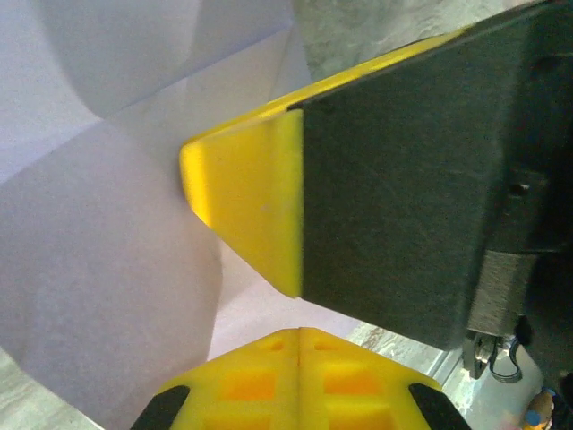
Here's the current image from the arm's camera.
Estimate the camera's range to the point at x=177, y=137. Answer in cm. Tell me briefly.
8 centimeters from the camera.
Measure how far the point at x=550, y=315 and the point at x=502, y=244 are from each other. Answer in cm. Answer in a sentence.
The distance is about 2 centimeters.
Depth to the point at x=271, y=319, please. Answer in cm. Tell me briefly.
12 centimeters or so.
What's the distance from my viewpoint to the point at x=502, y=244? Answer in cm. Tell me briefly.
6 centimeters from the camera.
